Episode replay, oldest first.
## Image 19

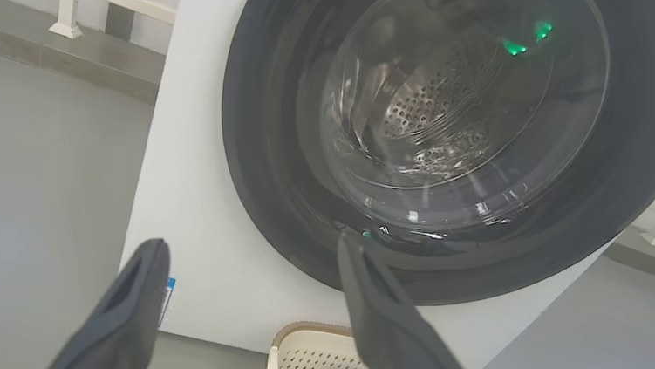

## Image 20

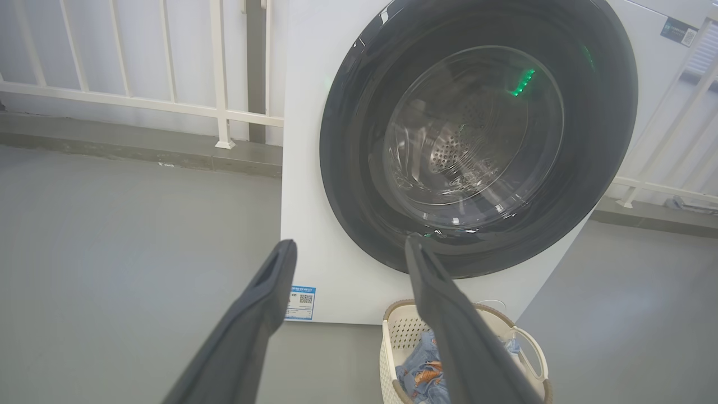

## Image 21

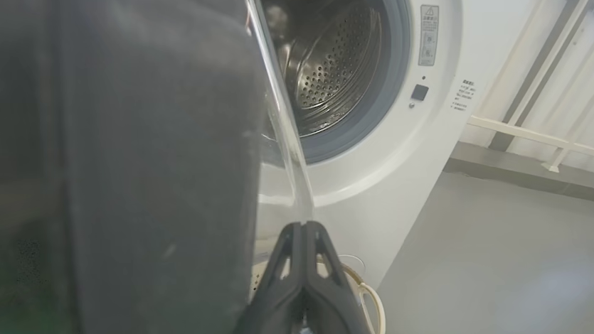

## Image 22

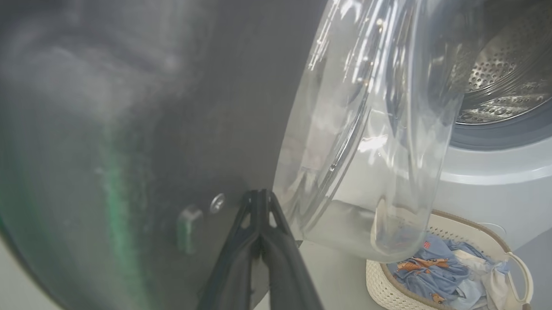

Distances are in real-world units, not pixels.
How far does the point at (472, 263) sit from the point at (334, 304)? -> 12 inches
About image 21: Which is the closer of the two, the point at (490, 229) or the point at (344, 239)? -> the point at (344, 239)
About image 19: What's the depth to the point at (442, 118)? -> 20 inches
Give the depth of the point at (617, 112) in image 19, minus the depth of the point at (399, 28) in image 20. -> 6 inches
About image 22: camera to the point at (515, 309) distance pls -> 17 inches
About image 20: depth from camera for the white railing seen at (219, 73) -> 40 inches
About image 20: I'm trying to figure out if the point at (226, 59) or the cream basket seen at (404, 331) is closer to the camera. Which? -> the cream basket seen at (404, 331)
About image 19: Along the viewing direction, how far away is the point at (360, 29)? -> 16 inches
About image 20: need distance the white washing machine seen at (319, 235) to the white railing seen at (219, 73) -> 33 inches
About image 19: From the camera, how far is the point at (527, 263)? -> 21 inches
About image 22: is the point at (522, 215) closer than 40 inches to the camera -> yes
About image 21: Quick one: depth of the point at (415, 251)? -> 37 inches
